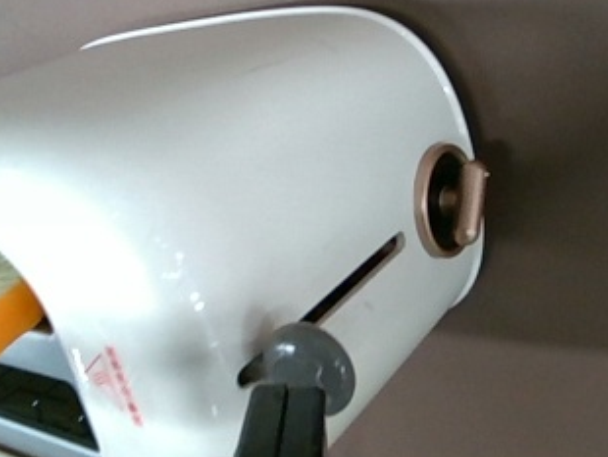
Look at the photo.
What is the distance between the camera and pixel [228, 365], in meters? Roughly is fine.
The depth is 0.19 meters.
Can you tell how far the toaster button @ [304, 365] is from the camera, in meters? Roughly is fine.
0.18 meters.
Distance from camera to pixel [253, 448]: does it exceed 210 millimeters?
no
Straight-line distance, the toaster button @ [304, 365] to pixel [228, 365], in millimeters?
Somewhere around 20 millimeters.
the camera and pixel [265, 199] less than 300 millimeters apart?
yes
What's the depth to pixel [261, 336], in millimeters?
192 millimeters, roughly.
